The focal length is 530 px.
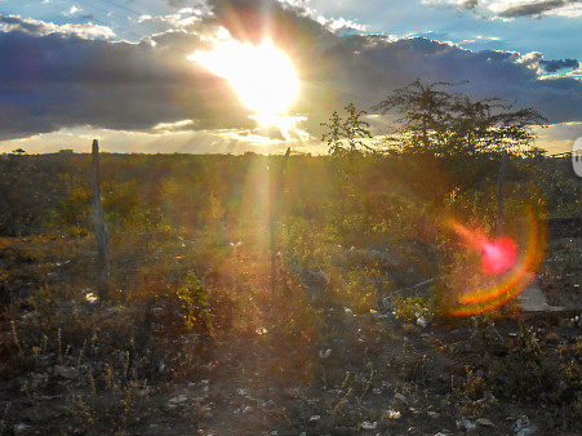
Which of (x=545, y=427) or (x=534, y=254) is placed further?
(x=534, y=254)

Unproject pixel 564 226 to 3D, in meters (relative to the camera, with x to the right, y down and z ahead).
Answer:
(8.35, 0.27, 15.41)

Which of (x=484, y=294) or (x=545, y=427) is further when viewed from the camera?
(x=484, y=294)

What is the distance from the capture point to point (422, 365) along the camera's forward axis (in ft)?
22.0

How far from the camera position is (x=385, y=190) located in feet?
54.5

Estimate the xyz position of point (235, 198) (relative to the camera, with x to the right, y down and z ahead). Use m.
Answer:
(-2.40, -0.95, 23.77)

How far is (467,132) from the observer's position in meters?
15.3

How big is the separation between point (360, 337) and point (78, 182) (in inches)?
937

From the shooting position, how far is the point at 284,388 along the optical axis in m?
6.49

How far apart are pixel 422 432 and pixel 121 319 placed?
4.55m

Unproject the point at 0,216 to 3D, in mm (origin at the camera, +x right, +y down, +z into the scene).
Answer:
(-10830, -180, 21080)

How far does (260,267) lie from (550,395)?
226 inches

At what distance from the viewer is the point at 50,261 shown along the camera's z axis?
39.6ft

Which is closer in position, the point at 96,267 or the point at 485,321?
the point at 485,321

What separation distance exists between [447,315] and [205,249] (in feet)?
19.0

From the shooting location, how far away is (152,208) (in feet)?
65.8

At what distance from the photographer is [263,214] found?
18.8 m

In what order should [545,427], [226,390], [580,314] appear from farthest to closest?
[580,314] → [226,390] → [545,427]

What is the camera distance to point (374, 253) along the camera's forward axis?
12.2 m

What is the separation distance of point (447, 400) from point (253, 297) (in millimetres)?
3822

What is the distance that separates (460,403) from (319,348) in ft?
6.78

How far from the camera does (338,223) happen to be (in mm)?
14887

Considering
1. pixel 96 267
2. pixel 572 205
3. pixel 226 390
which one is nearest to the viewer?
pixel 226 390
